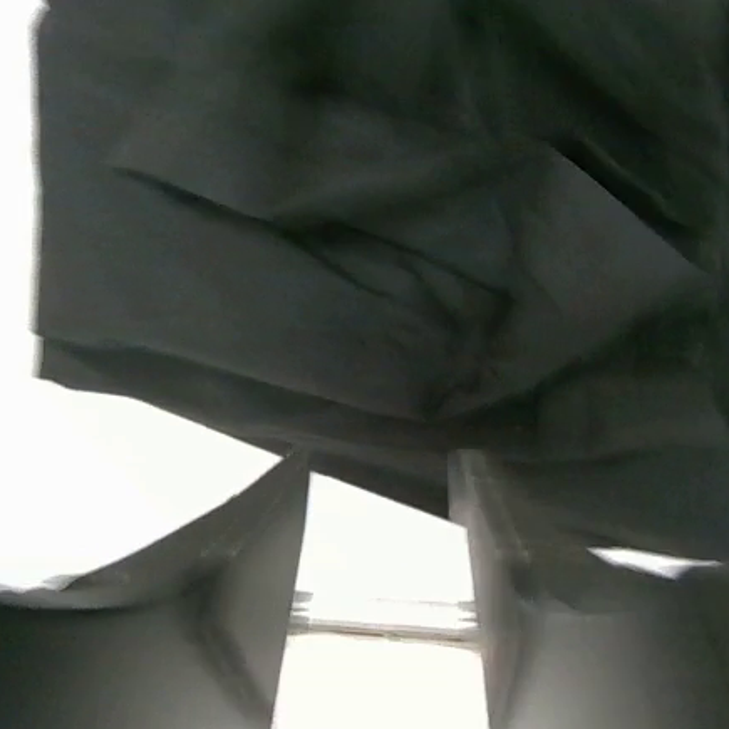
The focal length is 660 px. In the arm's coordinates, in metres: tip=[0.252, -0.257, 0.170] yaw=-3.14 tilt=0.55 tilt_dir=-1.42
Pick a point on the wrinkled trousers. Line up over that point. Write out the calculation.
Wrinkled trousers: pixel (386, 232)
Going straight down, the gripper lands at: (426, 322)
Error right in the picture ≈ -0.017 m
Error up in the picture ≈ 0.037 m
Picture right, in the arm's axes = (cos(yaw), sin(yaw)) = (cos(-3.14), sin(-3.14)) = (-1.000, -0.002)
Picture up, in the arm's axes = (-sin(yaw), cos(yaw)) = (0.002, -1.000)
Move = error right × picture right + error up × picture up = -0.017 × (-1.000, -0.002) + 0.037 × (0.002, -1.000) = (0.017, -0.037) m
Target = tip + move = (0.252, -0.257) + (0.017, -0.037) = (0.269, -0.294) m
Length of the move = √(0.017² + (-0.037)²) = 0.041 m
Lined up before the move (within 0.02 m)? 0.041 ≥ 0.02, so no
